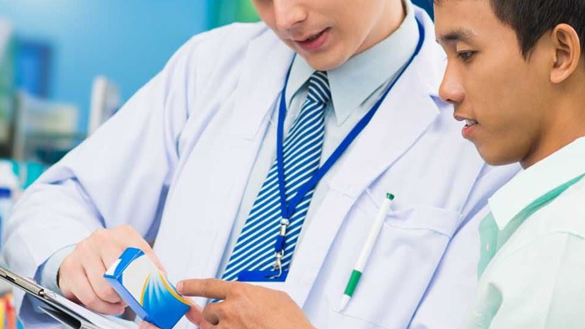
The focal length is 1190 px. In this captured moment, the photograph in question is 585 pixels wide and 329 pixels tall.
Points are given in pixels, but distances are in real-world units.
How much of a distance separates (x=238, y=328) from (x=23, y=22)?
10925mm

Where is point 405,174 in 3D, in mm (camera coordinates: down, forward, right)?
(16, 1997, 190)

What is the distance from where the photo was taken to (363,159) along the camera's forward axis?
200 centimetres

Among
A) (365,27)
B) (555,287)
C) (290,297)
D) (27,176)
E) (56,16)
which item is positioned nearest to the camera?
(555,287)

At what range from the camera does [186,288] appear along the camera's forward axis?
5.57ft

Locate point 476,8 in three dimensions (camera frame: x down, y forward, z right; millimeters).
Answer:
(-200, 1524, 238)

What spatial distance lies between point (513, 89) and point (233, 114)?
734 millimetres

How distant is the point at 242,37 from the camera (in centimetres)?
226

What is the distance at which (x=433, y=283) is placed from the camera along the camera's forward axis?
6.38 feet

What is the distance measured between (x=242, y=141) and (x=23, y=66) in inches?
399

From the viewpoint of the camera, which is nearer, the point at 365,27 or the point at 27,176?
the point at 365,27

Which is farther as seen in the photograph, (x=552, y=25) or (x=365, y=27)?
(x=365, y=27)

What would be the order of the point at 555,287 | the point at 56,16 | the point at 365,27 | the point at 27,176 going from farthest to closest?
the point at 56,16 → the point at 27,176 → the point at 365,27 → the point at 555,287

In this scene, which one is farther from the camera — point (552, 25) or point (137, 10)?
point (137, 10)

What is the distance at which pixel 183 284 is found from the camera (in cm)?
171

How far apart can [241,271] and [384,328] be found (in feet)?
0.88

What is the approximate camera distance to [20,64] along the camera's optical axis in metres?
11.9

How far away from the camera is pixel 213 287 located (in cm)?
164

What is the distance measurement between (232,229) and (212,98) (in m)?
0.28

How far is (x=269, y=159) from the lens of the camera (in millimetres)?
2098

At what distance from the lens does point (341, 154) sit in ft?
6.68

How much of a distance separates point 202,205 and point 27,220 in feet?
1.01

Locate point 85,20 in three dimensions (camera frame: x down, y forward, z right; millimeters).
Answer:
(-1469, 12228, -2118)
